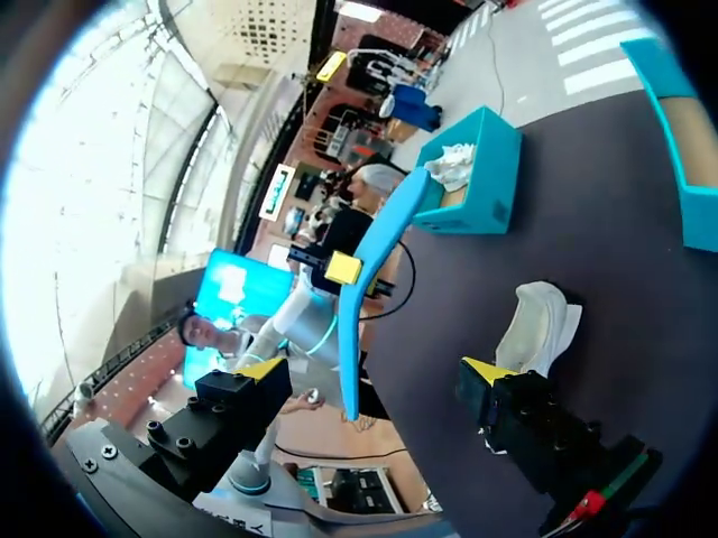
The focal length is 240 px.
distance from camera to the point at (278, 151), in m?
5.933 m
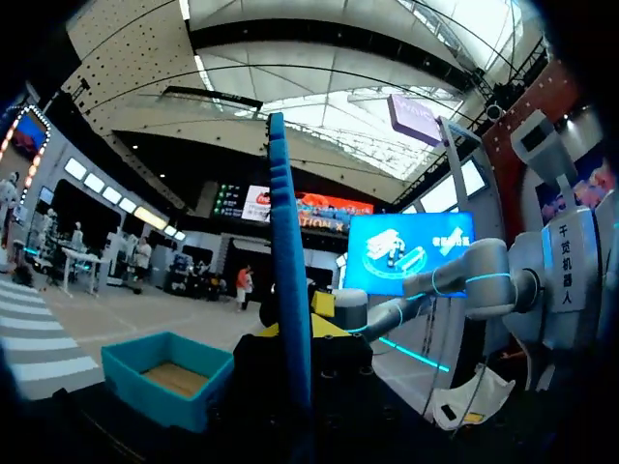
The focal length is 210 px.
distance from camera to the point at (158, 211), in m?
6.546 m
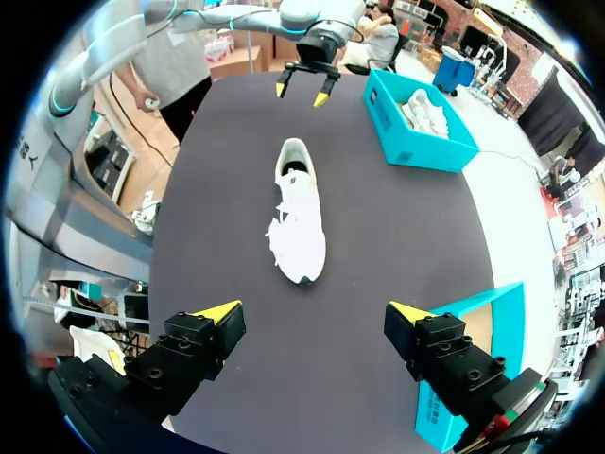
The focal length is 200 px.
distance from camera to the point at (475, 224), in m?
0.490 m
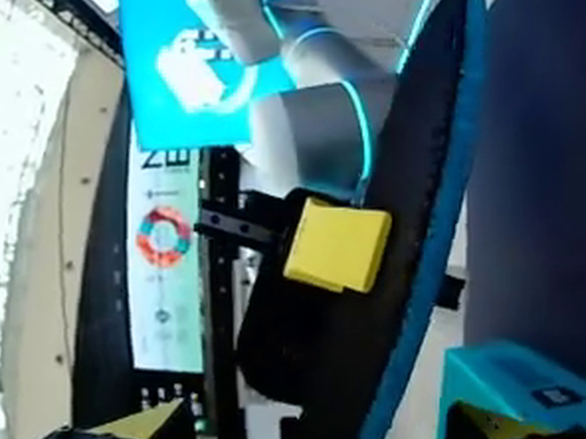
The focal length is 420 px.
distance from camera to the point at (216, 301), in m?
6.953 m
